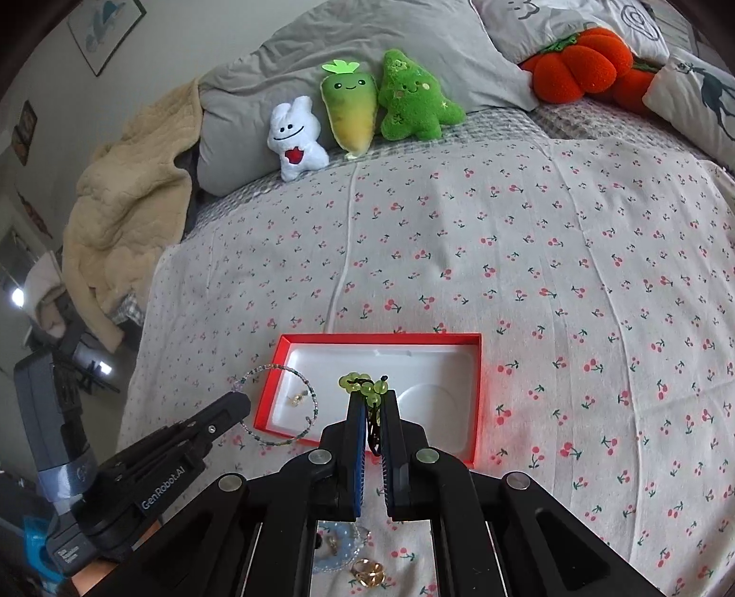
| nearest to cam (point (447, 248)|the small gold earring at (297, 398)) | the small gold earring at (297, 398) |
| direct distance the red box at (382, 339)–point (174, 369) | 14.9 inches |
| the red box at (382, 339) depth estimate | 9.0 inches |
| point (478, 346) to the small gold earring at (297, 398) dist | 6.2 inches |
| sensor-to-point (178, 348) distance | 16.8 inches |
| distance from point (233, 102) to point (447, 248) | 27.4 inches |
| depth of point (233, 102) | 23.0 inches |
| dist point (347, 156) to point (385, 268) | 13.1 inches |
